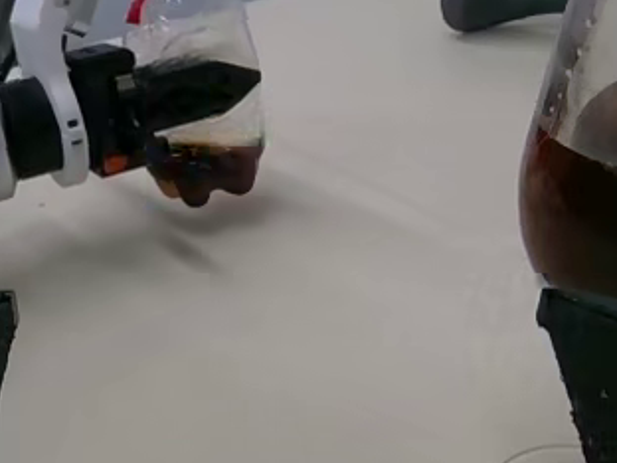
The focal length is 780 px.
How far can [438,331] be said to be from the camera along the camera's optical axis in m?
0.356

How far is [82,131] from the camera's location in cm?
36.3

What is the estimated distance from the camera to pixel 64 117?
0.357 metres

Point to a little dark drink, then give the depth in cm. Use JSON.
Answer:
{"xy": [204, 163], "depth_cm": 41.5}

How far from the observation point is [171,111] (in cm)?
38.7

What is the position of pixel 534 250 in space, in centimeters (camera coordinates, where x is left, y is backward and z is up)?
(-5.7, -20.7, -0.5)

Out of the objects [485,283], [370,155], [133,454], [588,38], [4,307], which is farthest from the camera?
[370,155]

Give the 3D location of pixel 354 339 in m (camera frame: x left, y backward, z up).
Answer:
(-0.020, -0.351, -0.049)

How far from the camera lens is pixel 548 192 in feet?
0.631

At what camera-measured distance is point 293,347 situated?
347 millimetres

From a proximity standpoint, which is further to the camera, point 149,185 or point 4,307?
point 149,185

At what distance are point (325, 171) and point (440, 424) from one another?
0.219 metres

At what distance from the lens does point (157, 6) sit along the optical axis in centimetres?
39.3

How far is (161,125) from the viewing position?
0.387 m

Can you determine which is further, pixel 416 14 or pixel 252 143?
pixel 416 14

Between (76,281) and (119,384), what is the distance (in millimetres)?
86

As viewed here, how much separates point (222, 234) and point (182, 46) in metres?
0.105

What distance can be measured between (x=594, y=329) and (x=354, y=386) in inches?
9.28
